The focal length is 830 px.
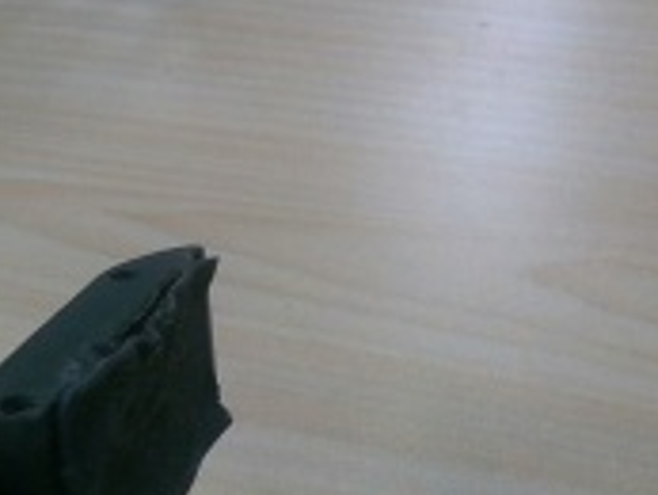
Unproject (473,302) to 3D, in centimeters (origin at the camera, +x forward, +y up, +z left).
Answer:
(17.8, -1.2, -3.2)

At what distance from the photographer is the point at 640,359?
16.3 centimetres

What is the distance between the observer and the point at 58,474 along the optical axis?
0.066 meters

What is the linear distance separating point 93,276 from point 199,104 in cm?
7.2

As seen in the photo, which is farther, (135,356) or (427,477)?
(427,477)

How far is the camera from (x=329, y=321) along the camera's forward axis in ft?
0.577

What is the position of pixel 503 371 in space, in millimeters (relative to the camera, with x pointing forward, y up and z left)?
(163, -25, -35)

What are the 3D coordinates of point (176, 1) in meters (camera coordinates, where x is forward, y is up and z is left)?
(0.293, 0.085, 0.051)

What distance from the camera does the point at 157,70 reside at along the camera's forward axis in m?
0.259

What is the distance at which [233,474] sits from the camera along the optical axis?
0.150 m

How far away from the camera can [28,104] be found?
0.246 m

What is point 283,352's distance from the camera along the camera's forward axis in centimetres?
17.1

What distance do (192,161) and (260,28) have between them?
0.075m

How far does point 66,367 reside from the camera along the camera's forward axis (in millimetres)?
71

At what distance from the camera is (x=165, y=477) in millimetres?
85

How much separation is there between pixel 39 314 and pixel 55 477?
12.3 cm

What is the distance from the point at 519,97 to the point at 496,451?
12.3cm

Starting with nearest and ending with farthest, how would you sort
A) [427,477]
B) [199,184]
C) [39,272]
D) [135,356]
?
[135,356] < [427,477] < [39,272] < [199,184]

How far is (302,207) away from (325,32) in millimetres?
91

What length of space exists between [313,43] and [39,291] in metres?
0.124

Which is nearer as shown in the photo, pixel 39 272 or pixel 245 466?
pixel 245 466

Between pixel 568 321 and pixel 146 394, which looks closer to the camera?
pixel 146 394

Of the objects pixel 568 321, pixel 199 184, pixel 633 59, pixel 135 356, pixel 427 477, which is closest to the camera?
pixel 135 356
